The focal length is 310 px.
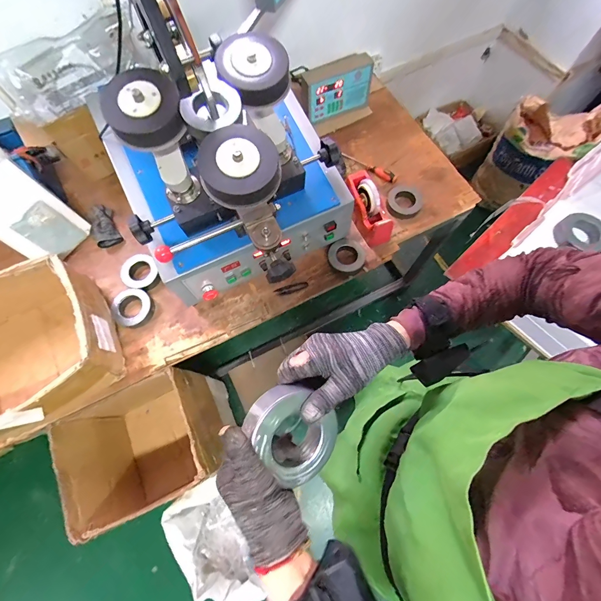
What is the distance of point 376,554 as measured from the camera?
0.41 meters

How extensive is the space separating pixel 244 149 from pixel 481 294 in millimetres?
426

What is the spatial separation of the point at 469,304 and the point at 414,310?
6.1 cm

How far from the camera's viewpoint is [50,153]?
102.4 cm

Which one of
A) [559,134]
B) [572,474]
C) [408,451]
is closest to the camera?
[572,474]

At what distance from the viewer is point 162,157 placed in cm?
61.3

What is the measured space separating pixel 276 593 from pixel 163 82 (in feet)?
2.32

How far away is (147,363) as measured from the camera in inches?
32.21

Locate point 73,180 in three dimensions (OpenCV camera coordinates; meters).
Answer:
(-0.741, -0.393, 1.014)

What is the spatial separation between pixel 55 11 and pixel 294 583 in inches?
47.75

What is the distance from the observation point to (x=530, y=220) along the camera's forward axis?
92.7 cm

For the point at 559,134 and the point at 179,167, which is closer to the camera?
the point at 179,167

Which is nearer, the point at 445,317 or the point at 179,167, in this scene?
the point at 445,317

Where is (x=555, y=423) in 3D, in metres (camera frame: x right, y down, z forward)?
(0.183, 0.089, 0.223)

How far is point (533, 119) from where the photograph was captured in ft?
4.16

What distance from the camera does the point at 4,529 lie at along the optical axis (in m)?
1.32

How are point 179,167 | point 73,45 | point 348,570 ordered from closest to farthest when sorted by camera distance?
1. point 348,570
2. point 179,167
3. point 73,45

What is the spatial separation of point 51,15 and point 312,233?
0.82 metres

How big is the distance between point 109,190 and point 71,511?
87.4 cm

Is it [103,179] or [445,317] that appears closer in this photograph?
[445,317]

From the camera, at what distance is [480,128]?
1.60m

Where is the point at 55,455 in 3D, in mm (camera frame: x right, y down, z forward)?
(-583, 368, 739)

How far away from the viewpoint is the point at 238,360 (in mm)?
1405
